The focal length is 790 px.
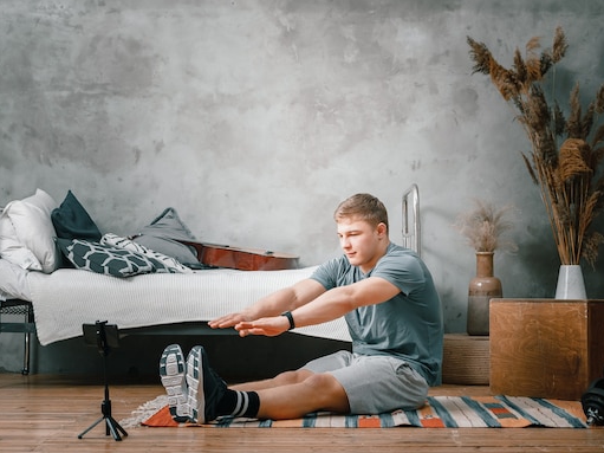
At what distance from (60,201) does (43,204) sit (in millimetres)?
347

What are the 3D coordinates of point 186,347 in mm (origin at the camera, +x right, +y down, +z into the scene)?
(-623, 649, 4251)

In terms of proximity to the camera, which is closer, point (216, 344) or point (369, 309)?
point (369, 309)

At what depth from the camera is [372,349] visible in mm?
2800

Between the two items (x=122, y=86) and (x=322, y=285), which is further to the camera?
(x=122, y=86)

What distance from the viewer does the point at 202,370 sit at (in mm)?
2399

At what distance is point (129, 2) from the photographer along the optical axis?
14.5 feet

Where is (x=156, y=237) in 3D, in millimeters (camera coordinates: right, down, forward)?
(-753, 55, 4098)

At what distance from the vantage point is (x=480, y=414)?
2.74 m

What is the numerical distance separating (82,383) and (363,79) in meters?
2.20

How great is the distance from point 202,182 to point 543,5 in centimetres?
215

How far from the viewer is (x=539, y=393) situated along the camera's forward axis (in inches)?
124

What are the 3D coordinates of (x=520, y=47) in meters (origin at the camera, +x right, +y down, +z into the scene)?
(1.22, -1.00, 4.36)

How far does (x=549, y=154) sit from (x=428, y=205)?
738 millimetres

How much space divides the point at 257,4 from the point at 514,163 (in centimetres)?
170

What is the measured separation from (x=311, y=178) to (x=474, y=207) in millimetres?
921

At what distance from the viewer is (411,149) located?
437 centimetres

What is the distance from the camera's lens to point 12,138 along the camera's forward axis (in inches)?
173

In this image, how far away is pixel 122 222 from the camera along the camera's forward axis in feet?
14.4

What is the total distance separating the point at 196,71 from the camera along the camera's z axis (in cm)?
443
